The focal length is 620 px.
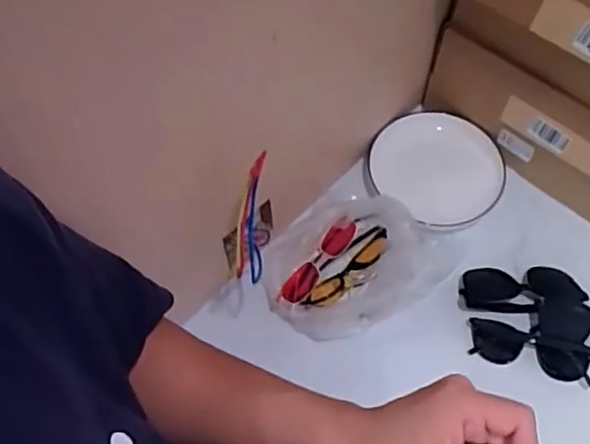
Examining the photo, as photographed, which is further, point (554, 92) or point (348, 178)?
point (348, 178)

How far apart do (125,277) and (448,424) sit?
0.809 ft

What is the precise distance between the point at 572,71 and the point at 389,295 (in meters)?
0.312

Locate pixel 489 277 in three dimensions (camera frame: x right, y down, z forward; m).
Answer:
(0.238, 0.067, 0.764)

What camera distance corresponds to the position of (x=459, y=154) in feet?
2.737

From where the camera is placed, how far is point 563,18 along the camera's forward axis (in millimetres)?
599

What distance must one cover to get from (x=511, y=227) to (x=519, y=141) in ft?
0.365

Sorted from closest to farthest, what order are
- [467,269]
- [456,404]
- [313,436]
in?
[456,404]
[313,436]
[467,269]

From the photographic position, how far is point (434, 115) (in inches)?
33.42

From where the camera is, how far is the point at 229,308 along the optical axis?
2.421 ft

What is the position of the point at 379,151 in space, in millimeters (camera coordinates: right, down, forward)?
(114, -95, 841)

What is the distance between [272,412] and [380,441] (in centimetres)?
8.2

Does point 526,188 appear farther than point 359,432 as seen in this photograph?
Yes

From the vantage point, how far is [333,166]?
0.847m

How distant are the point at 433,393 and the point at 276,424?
0.115 metres

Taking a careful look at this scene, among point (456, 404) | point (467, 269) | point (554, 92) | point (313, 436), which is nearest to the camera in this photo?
point (456, 404)

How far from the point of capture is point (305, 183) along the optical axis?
810 mm

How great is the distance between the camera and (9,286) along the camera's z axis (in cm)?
27.5

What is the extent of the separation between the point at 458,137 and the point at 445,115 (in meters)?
0.035

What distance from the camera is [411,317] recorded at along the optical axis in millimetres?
737

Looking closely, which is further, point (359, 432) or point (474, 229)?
point (474, 229)

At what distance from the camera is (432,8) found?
74.5 centimetres

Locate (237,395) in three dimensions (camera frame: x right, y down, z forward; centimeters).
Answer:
(-4.1, 12.5, 44.8)
